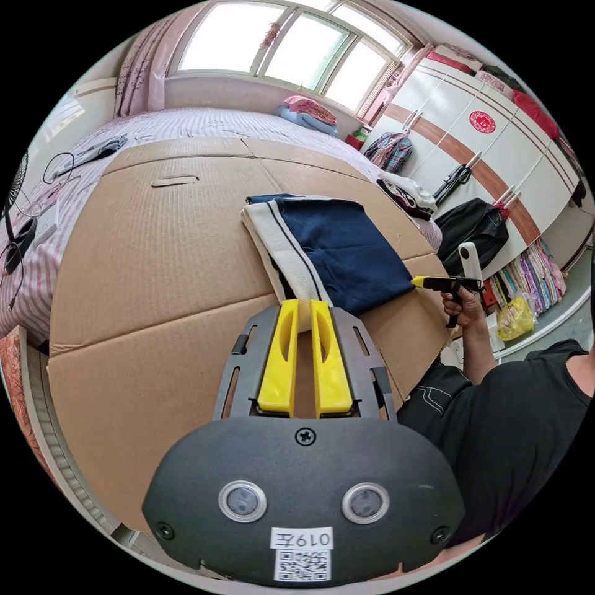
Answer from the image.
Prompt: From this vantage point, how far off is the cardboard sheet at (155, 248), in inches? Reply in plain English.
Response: It's about 8.2 inches away.

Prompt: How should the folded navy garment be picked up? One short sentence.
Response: Grip it gently through all its layers so it stays folded.

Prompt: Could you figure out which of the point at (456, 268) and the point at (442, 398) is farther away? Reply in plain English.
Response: That's the point at (456, 268).

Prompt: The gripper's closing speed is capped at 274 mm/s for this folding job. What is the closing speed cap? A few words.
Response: 274 mm/s

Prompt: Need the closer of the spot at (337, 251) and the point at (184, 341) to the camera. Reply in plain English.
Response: That would be the point at (184, 341).

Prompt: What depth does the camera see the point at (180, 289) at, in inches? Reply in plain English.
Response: Roughly 8.0 inches.

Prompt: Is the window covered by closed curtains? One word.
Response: No

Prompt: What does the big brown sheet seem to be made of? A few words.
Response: Corrugated cardboard

